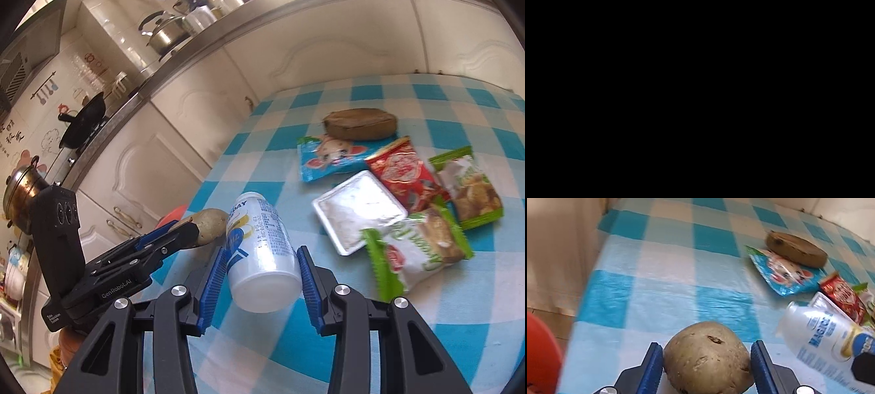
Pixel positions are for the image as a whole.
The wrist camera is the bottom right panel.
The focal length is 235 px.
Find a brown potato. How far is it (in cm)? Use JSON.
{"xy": [709, 364], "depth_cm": 11.0}
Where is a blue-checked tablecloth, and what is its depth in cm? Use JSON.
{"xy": [672, 276], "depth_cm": 21.8}
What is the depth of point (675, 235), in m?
0.266
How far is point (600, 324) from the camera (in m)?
0.160
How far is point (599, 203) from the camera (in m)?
0.422
